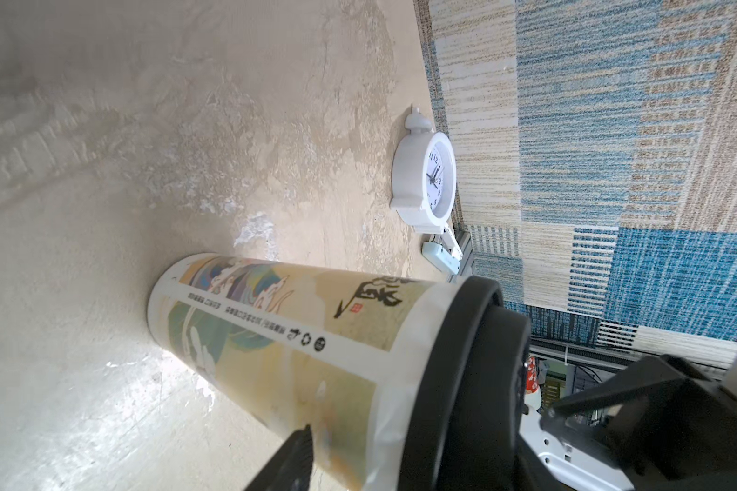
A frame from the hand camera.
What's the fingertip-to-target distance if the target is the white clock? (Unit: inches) 11.5 inches
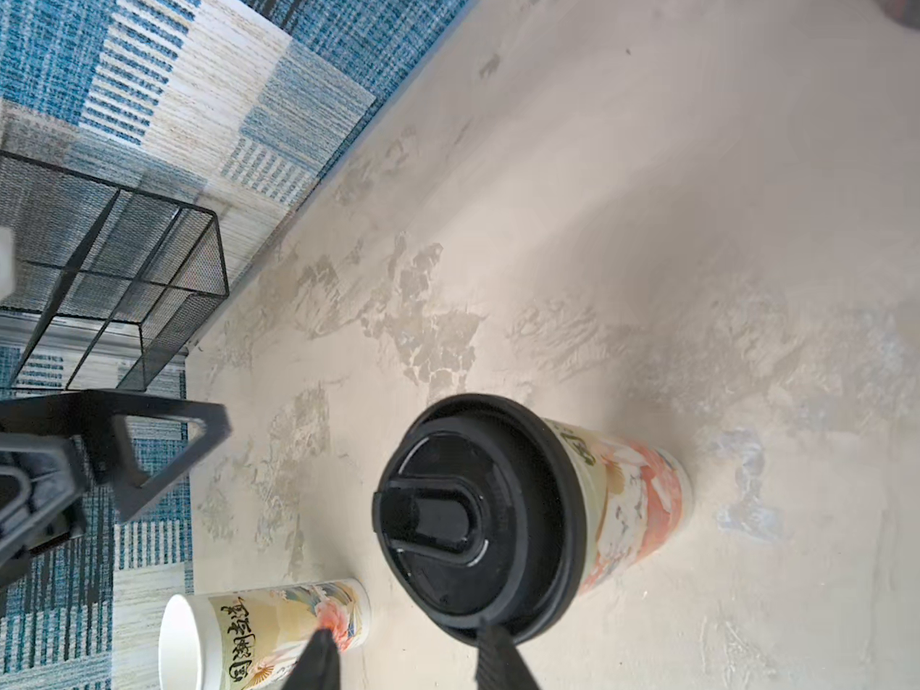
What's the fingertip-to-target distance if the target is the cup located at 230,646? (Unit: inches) 13.4 inches
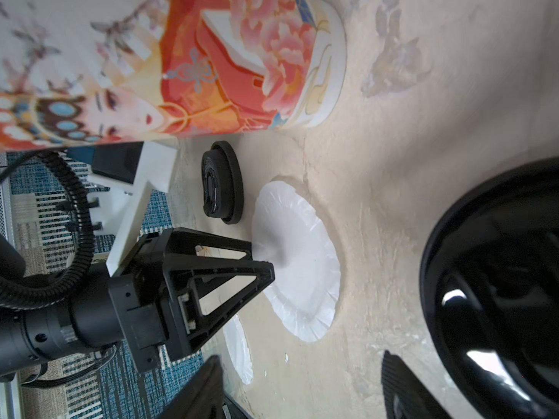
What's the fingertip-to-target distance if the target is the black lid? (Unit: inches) 3.1 inches
